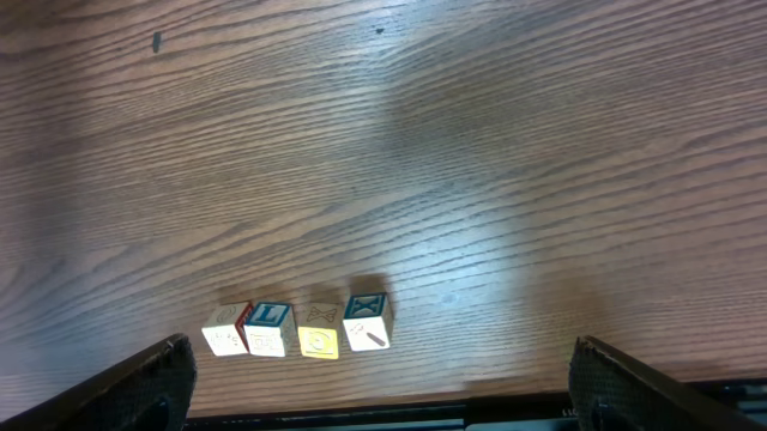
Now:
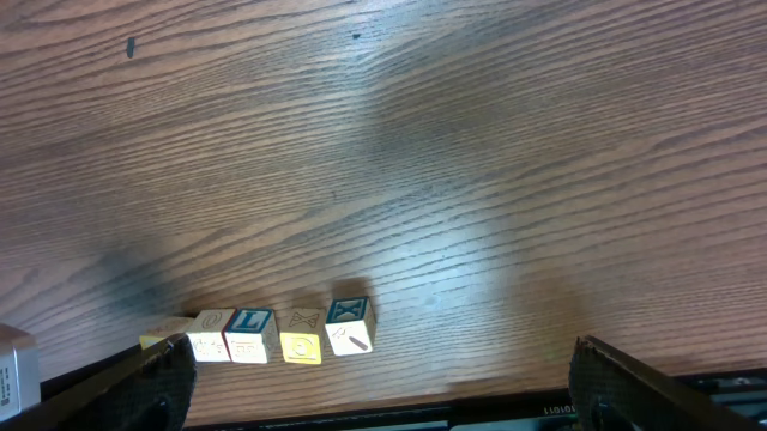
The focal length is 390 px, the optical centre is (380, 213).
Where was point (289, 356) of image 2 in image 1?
[306, 350]
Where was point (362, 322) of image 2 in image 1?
[380, 318]
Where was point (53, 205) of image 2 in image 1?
[80, 197]
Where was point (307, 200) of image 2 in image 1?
[327, 195]
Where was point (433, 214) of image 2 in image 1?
[453, 212]
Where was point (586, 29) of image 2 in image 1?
[617, 23]
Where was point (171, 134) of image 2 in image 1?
[195, 128]
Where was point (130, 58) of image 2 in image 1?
[155, 52]
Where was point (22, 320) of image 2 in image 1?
[50, 307]
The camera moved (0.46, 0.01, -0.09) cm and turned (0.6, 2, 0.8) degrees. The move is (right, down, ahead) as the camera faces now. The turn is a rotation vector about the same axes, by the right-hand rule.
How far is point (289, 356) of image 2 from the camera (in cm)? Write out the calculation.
Same point in image 1: (306, 350)
Lens distortion: small
Without the rotation = (306, 350) rotated by (-0.6, -2, -0.8) degrees = (293, 357)
Disparity in x = 293 − 289 = 4 px, too small to triangulate
Estimated depth ≈ 29.9 cm
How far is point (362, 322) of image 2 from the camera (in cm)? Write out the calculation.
Same point in image 1: (380, 318)
Lens distortion: small
Without the rotation = (380, 318) rotated by (-0.6, -2, -0.8) degrees = (368, 323)
Disparity in x = 368 − 362 = 6 px, too small to triangulate
Estimated depth ≈ 27.9 cm
